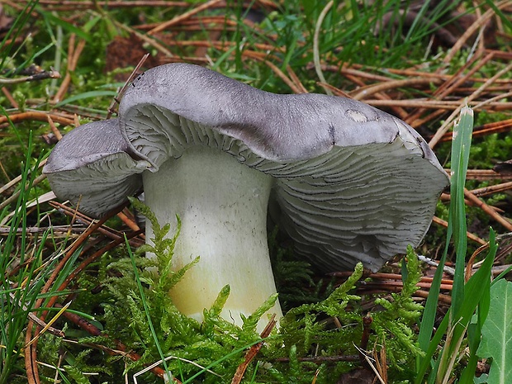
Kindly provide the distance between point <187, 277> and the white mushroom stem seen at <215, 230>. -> 1.3 cm
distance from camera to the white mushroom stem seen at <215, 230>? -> 21.1 cm
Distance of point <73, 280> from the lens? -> 22.4 cm
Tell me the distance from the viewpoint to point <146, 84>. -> 18.4 cm
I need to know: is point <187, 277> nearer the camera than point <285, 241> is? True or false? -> true
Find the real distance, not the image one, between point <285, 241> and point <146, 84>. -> 8.7 cm
